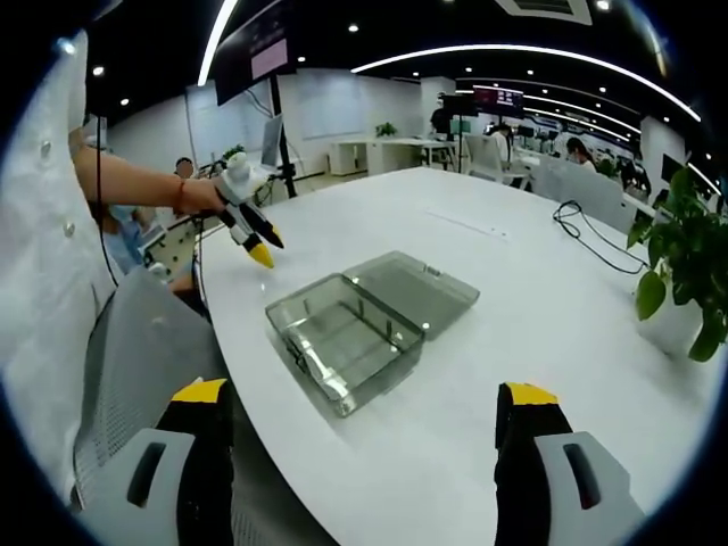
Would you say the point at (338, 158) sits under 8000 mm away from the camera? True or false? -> true
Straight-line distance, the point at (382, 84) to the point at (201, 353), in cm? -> 668.1 cm
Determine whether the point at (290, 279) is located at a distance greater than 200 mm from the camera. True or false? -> true
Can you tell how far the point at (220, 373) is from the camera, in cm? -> 26.5 cm
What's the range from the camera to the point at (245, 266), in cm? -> 46.5 cm
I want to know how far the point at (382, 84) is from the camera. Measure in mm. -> 4631 mm
